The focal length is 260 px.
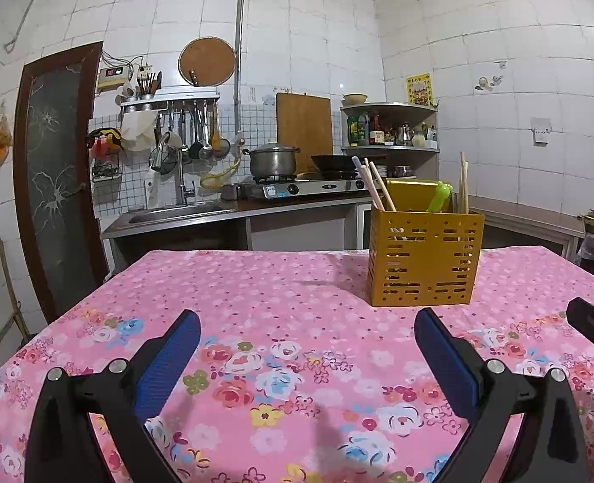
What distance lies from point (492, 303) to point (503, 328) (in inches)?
2.47

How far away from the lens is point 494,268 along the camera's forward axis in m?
0.415

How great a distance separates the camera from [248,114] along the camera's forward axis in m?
1.511

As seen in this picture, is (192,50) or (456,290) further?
(192,50)

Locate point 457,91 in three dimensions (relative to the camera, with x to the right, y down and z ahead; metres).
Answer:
(1.157, -1.087, 1.398)

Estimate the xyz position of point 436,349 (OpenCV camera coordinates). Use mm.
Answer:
(53, 41, 84)

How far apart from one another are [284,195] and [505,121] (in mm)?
1511

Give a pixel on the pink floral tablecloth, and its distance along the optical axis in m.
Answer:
[289,308], 0.337 m

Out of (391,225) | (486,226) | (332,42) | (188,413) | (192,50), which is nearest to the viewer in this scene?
(188,413)

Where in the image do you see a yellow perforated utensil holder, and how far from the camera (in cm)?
(425, 257), 30.8 cm

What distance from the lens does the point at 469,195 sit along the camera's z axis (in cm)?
152.9

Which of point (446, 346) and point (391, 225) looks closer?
point (446, 346)

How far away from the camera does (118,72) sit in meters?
1.013

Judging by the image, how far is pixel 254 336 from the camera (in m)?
0.280

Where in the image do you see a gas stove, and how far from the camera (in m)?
[306,187], 1.253 m

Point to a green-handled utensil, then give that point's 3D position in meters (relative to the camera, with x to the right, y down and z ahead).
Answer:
(440,197), at (0.217, -0.067, 0.350)

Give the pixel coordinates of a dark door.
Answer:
(57, 173)

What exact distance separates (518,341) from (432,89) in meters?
2.042

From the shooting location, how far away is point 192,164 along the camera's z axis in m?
1.395

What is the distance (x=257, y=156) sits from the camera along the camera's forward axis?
4.185 feet

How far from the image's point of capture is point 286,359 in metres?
0.242

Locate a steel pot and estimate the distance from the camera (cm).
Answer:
[273, 161], 127.1 cm

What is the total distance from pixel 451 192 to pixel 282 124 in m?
1.493
